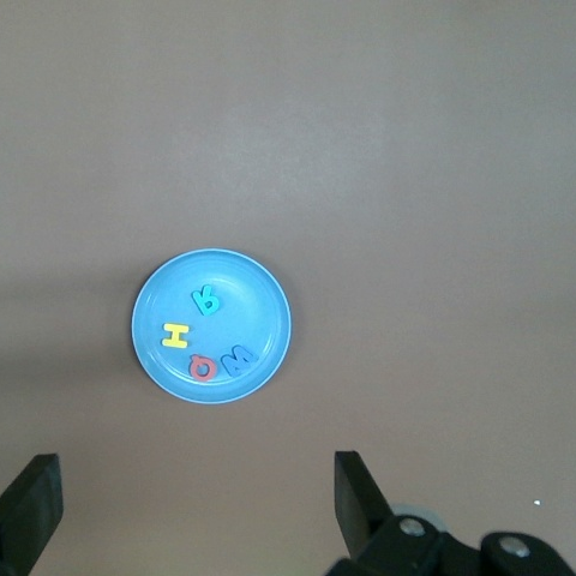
distance from fingertips to the blue plate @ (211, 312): 43 cm
